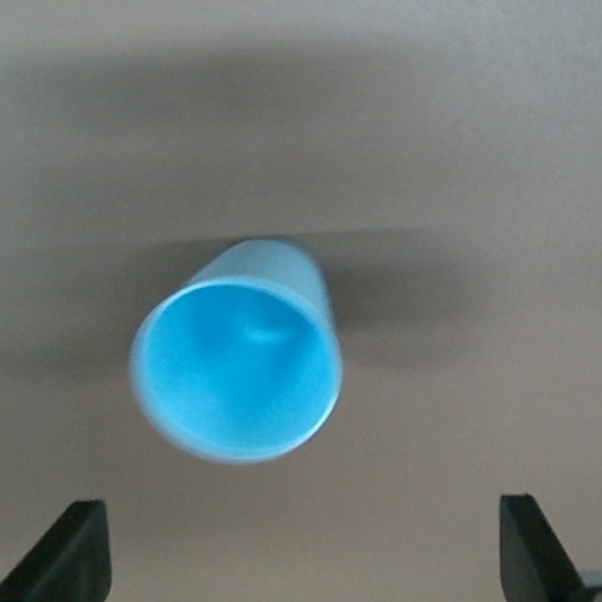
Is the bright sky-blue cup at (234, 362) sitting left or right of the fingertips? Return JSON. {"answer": "left"}
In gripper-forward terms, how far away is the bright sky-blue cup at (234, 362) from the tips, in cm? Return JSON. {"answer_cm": 15.4}
